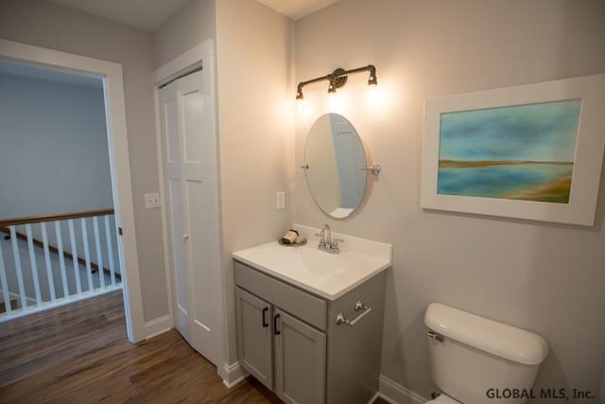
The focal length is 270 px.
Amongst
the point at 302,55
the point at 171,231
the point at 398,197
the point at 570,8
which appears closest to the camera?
the point at 570,8

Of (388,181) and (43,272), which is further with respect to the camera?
(43,272)

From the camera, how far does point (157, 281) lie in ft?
7.55

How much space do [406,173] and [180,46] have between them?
5.66 ft

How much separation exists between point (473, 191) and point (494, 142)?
24cm

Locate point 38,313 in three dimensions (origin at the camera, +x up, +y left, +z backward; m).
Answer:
(-1.10, 2.61, -2.62)

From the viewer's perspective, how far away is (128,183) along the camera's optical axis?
206 centimetres

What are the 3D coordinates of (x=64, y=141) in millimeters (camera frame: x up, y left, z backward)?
(776, 3048, -3400)

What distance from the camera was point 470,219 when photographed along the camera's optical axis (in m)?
1.30

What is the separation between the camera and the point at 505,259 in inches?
47.8

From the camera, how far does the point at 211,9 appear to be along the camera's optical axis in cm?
153

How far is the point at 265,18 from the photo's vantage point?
1.75m

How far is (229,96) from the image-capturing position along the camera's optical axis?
5.27 feet

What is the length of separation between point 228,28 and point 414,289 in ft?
6.11

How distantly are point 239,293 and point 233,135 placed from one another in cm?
102

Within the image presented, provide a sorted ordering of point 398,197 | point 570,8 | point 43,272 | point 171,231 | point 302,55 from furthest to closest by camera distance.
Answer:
1. point 43,272
2. point 171,231
3. point 302,55
4. point 398,197
5. point 570,8

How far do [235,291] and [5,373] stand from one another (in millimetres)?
1786

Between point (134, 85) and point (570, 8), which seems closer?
point (570, 8)

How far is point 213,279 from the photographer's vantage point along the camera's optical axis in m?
1.80

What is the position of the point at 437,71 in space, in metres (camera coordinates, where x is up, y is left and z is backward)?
(0.66, -0.68, -1.34)

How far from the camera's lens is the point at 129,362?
1.99 m

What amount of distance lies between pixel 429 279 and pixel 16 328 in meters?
3.48

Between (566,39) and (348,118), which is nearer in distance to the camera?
(566,39)
